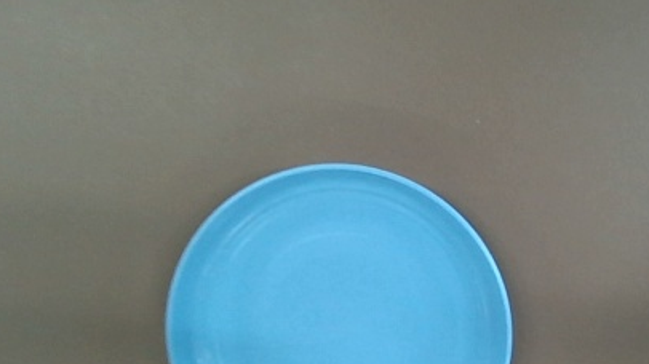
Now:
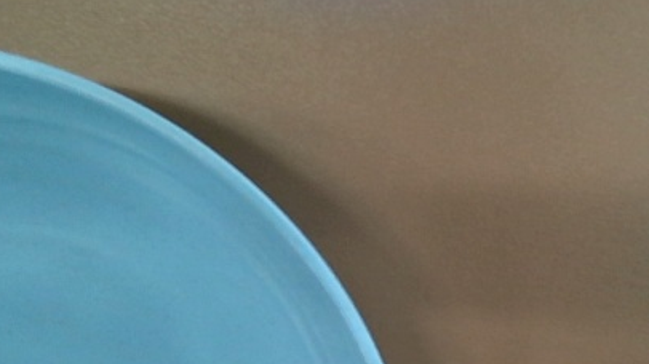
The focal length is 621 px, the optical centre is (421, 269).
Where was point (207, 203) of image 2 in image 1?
[432, 222]
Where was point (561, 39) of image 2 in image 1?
[570, 164]
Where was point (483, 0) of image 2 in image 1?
[541, 149]
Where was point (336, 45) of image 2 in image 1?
[484, 163]
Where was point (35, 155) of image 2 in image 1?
[364, 202]
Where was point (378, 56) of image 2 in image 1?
[500, 168]
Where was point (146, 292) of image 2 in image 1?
[399, 259]
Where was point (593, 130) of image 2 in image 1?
[582, 199]
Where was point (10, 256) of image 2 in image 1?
[344, 242]
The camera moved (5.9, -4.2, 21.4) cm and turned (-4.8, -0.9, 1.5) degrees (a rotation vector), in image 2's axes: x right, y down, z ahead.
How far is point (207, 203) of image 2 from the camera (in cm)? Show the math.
Same point in image 1: (432, 222)
Lens distortion: small
With the camera's turn undone = (432, 222) rotated by (4.8, 0.9, -1.5) degrees = (440, 169)
Shift in x = 440 - 207 = 233 px
Pixels from centre = 440 - 421 = 19 px
Depth = (focal length * move right - pixels from centre * move ahead) / shift = (621 * 5.9 - 19 * 21.4) / 233 = (3663.9 - 406.6) / 233 = 3257.3 / 233 = 14.0 cm
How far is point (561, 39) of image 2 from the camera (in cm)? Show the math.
Same point in image 1: (570, 164)
Lens distortion: small
With the camera's turn undone = (570, 164) rotated by (4.8, 0.9, -1.5) degrees = (580, 105)
Shift in y = 105 - 39 = 66 px
Pixels from centre = 105 - 269 = -164 px
Depth = (focal length * move down - pixels from centre * move ahead) / shift = (621 * (-4.2) - (-164) * 21.4) / 66 = (-2608.2 - (-3509.6)) / 66 = 901.4 / 66 = 13.7 cm
